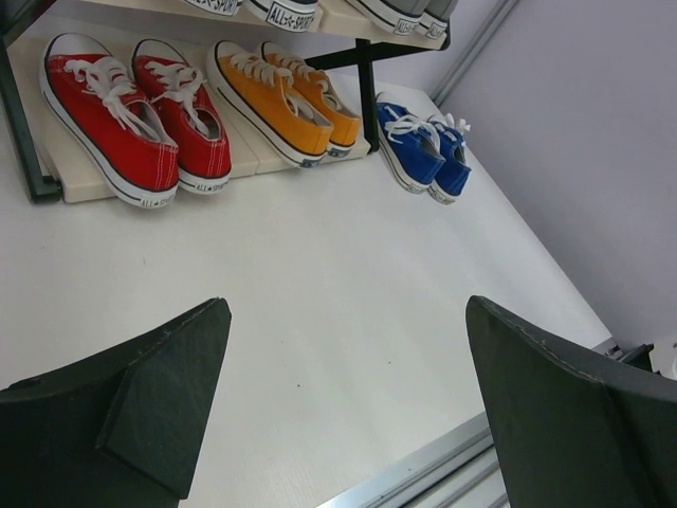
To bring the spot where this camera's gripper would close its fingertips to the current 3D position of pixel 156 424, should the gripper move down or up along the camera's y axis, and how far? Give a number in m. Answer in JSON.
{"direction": "down", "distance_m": 0.020}

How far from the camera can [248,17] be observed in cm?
33.1

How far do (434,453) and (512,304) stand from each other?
0.319m

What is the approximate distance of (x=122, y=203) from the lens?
44.2 centimetres

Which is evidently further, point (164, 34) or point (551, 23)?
point (551, 23)

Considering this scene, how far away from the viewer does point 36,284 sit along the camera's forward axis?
35.6cm

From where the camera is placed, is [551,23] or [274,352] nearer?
[274,352]

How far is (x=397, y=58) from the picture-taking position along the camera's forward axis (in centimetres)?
92.0

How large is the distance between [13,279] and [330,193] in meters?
0.395

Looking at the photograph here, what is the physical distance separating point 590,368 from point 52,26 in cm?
68.0

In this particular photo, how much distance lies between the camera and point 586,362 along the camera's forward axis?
8.5 centimetres

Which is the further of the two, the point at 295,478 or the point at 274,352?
the point at 274,352

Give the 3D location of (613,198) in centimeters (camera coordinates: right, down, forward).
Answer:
(51.8, -10.8, 78.7)

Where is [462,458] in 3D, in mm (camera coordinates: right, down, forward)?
(132, 226, 455)

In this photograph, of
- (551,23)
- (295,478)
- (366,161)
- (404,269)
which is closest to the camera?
(295,478)

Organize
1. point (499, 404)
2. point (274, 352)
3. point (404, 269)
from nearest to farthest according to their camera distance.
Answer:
1. point (499, 404)
2. point (274, 352)
3. point (404, 269)

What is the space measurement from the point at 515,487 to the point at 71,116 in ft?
1.597

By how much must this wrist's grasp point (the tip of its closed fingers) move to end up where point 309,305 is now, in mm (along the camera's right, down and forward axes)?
(-41, 40, 332)

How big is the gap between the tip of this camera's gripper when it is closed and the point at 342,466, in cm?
29.9

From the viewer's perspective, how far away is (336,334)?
47.4 centimetres

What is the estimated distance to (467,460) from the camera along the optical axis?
455 mm

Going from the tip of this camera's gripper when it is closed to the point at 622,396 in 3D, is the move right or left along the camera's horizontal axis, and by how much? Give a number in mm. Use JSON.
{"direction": "right", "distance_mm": 43}

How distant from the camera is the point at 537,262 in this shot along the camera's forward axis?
793 mm

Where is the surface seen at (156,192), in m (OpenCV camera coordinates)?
(-0.184, -0.061, 0.403)

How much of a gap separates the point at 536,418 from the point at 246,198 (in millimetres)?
484

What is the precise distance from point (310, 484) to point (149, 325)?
205mm

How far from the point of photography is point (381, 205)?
66.3 centimetres
